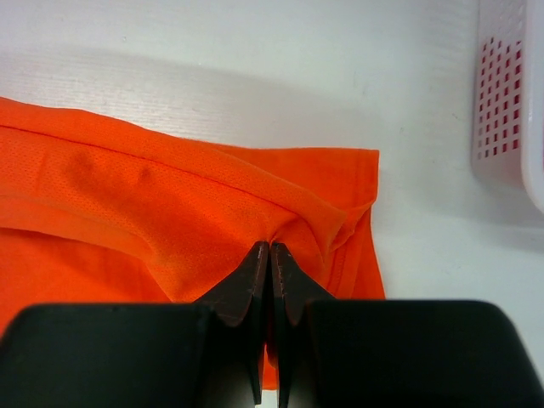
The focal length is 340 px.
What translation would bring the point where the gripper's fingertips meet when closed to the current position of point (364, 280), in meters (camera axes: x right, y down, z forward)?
(0.077, 0.043, 0.123)

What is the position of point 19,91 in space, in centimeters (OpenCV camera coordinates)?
(-21.0, -9.3, 27.7)

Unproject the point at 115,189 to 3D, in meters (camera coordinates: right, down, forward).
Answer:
(-0.067, -0.006, 0.146)

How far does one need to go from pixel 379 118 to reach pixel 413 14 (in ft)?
0.34

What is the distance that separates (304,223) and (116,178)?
0.09m

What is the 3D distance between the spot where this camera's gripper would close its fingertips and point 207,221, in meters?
0.03

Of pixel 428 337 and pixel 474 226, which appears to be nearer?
pixel 428 337

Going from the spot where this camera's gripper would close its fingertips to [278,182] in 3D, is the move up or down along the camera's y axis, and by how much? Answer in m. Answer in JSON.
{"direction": "up", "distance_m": 0.030}

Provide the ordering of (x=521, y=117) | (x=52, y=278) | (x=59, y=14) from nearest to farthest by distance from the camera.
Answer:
(x=521, y=117)
(x=52, y=278)
(x=59, y=14)

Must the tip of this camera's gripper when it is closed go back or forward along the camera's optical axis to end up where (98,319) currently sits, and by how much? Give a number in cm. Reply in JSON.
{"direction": "back", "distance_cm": 11.6}

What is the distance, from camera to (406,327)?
0.03m

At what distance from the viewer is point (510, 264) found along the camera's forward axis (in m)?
0.31

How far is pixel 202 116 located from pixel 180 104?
0.069 ft

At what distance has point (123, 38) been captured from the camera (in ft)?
0.93

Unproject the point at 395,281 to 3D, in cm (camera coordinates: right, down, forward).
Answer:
(11.4, 7.1, 30.0)

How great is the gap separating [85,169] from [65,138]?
0.051 feet

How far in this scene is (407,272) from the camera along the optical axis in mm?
301

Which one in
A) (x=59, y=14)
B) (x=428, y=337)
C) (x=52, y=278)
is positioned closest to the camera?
(x=428, y=337)

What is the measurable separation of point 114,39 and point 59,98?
6.8cm

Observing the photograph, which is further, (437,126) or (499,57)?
(437,126)

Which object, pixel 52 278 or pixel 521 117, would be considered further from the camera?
pixel 52 278

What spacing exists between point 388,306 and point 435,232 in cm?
30.4

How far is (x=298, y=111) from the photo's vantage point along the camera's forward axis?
0.29 metres

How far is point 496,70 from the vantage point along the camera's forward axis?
10.44 inches

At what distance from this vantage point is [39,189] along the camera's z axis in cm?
14.2

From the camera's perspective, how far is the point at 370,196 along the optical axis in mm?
272

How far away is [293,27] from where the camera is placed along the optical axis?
0.29 metres
